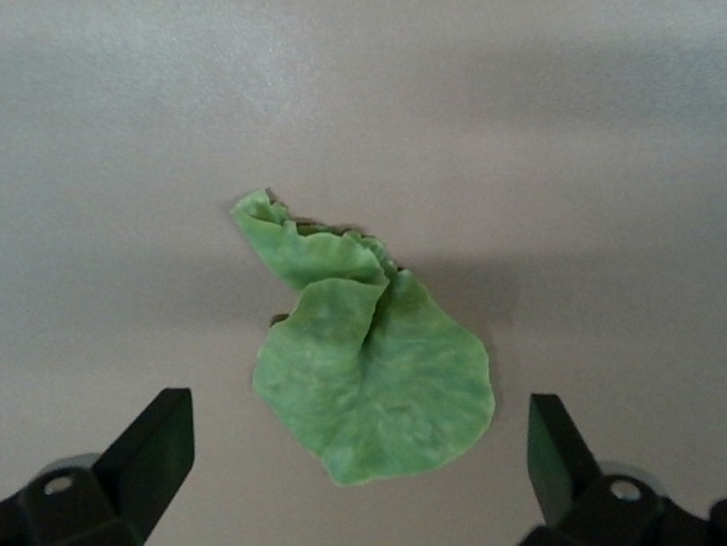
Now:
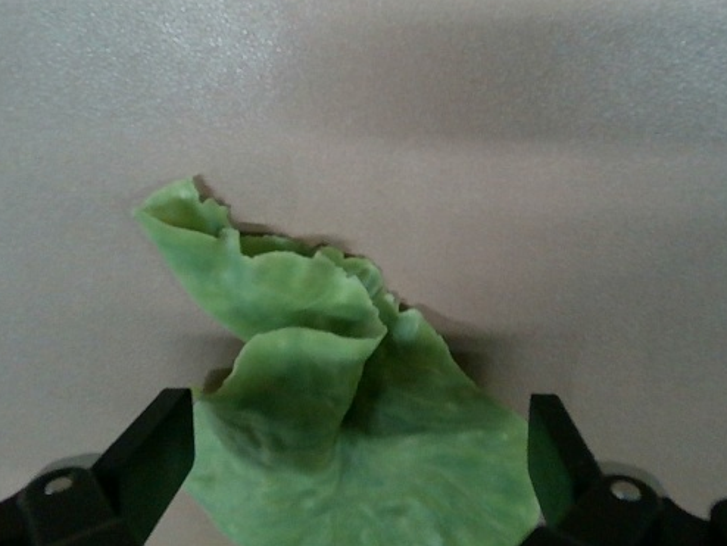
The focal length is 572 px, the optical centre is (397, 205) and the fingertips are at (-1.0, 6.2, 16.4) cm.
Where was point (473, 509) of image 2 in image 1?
[451, 406]
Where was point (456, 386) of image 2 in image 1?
[436, 317]
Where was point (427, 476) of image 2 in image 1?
[420, 383]
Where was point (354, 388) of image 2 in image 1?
[370, 318]
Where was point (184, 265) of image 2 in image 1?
[261, 244]
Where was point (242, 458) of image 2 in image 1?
[299, 366]
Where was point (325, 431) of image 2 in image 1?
[352, 345]
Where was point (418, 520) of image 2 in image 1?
[415, 415]
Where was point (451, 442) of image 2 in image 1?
[434, 358]
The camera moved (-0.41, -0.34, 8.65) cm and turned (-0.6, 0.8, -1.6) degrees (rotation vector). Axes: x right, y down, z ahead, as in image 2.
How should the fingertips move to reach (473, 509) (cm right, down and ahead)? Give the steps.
Match in image 1: (451, 406)
Lens distortion: small
With the camera's turn undone = (451, 406) rotated by (0.6, -0.8, 1.6) degrees = (437, 400)
Disparity in y = 400 - 509 = -109 px
Pixels from centre = 400 - 205 = 195 px
Depth = (focal length * move down - pixels from centre * move ahead) / disparity = (572 * (-0.34) - 195 * 8.65) / (-109) = (-194.48 - 1686.75) / (-109) = -1881.23 / (-109) = 17.3 cm
Right of the camera: about 2.3 cm
Down from the camera: about 9.4 cm
From the fingertips = (right, down, depth) - fingertips = (2.3, 9.4, 17.3) - (-1.0, 6.2, 16.4) = (3.3, 3.2, 0.9) cm
Would closing now pinch that exact spot? no
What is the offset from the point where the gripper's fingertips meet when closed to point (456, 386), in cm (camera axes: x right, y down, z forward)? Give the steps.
Match in image 1: (436, 317)
Lens distortion: small
With the camera's turn undone = (436, 317) rotated by (0.6, -0.8, 1.6) degrees = (425, 312)
Disparity in y = 312 - 386 = -74 px
Pixels from centre = 312 - 205 = 107 px
Depth = (focal length * move down - pixels from centre * move ahead) / disparity = (572 * (-0.34) - 107 * 8.65) / (-74) = (-194.48 - 925.55) / (-74) = -1120.03 / (-74) = 15.1 cm
Right of the camera = (x - centre x) * depth / focal length = (456 - 397) * 15.1 / 572 = 1.6 cm
Down from the camera = (y - centre y) * depth / focal length = (386 - 205) * 15.1 / 572 = 4.8 cm
From the fingertips = (right, down, depth) - fingertips = (1.6, 4.8, 15.1) - (-1.0, 6.2, 16.4) = (2.6, -1.4, -1.3) cm
Would closing now pinch that exact spot? maybe
